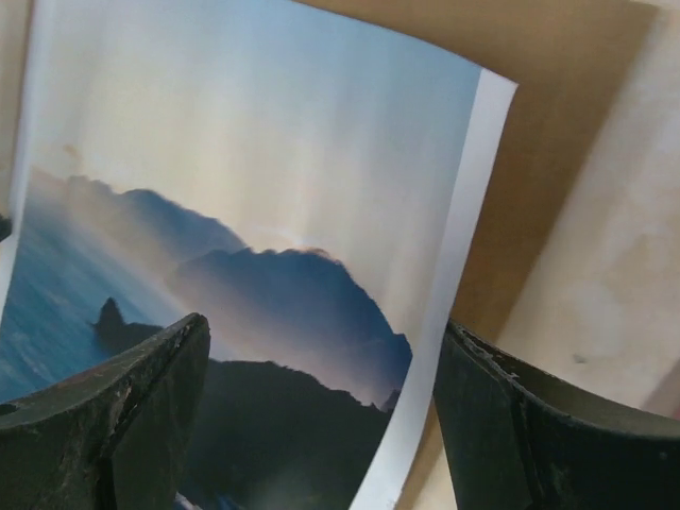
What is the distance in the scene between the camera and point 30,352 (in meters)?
0.302

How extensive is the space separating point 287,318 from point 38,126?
20.3 cm

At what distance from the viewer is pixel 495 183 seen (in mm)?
165

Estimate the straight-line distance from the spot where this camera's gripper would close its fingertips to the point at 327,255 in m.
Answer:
0.053

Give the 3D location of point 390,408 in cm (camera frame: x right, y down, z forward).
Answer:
(2.1, 6.4, 19.2)

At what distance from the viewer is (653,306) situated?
0.149m

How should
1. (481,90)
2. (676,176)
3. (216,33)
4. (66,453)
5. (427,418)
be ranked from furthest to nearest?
(216,33), (427,418), (481,90), (676,176), (66,453)

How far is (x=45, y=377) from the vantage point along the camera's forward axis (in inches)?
11.67

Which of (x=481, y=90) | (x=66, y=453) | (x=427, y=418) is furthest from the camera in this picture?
(x=427, y=418)

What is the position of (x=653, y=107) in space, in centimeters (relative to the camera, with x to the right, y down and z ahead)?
(9.7, -4.5, 14.3)

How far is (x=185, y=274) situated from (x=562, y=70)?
0.613 feet

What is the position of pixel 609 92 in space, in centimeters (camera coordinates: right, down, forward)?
(8.6, -5.2, 14.7)

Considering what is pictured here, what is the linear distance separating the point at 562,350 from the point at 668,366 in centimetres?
3.1

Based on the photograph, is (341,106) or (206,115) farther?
(206,115)

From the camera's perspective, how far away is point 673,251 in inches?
5.70

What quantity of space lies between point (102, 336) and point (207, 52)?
171 mm

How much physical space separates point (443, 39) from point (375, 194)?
62mm

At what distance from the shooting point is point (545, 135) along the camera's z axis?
157mm

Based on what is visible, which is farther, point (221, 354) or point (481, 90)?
point (221, 354)

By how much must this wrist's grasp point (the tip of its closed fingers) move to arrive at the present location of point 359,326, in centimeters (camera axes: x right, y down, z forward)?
(1.6, 0.9, 4.5)

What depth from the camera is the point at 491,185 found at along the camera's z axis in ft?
0.544

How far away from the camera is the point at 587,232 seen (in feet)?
0.507

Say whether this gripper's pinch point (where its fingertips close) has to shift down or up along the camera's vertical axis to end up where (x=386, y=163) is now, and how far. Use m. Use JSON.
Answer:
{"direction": "up", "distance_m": 0.058}

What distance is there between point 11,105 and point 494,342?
0.316 meters

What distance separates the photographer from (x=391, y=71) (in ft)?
0.581

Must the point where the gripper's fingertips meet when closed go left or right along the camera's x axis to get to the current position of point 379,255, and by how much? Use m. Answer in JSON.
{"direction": "right", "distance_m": 0.024}

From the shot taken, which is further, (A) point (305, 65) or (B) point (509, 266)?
(A) point (305, 65)
